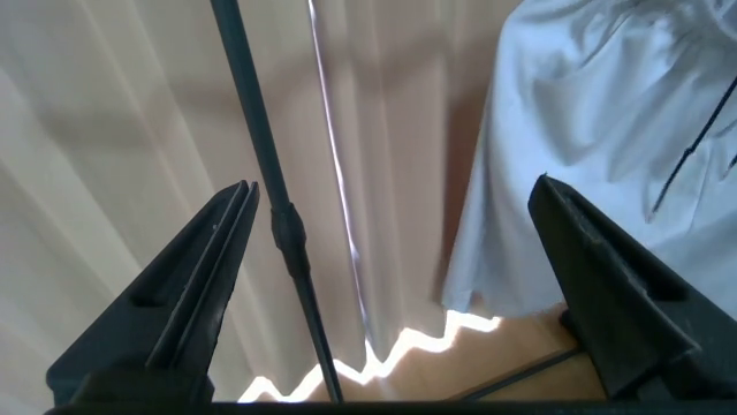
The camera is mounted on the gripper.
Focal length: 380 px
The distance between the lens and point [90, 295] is 61.8 cm.
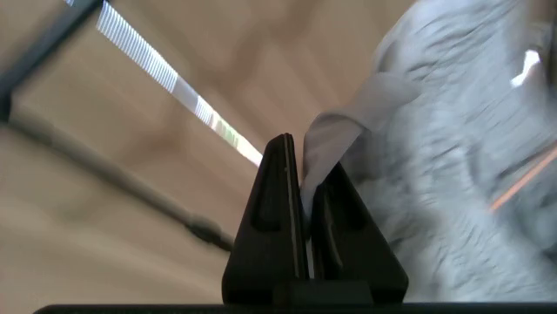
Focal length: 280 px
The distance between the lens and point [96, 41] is 42.6 cm.
